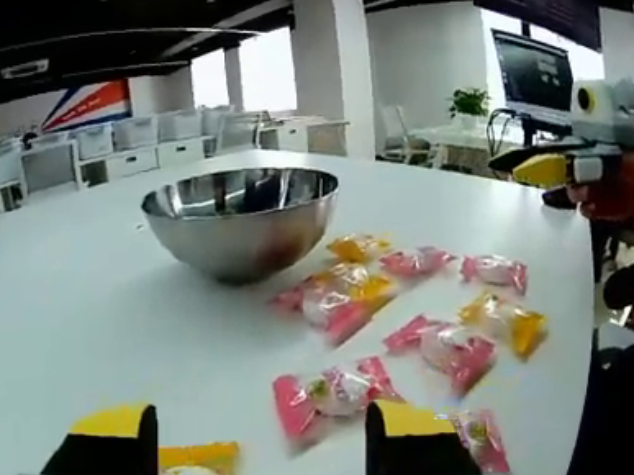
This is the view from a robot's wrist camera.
Do you think the steel bowl at [240, 217] or the point at [84, 113] is closer to the camera?
Answer:
the steel bowl at [240, 217]
How much is the distance from the point at [69, 99] to the point at [230, 246] (feet)? Roughly is fine. Don't use digits.
Answer:
twenty-four feet
Depth reading at the point at [69, 99] (feet)? Roughly is fine. Don't use digits.
Answer:
seventeen feet
The point at [276, 35] is how far from the camera (feet)? Roughly is fine. Don't use digits.
Answer:
sixteen feet
Compute the depth of the point at [230, 246] in camera coordinates. Measure in feet. Roughly is fine. Don't use digits.
Answer:
one foot
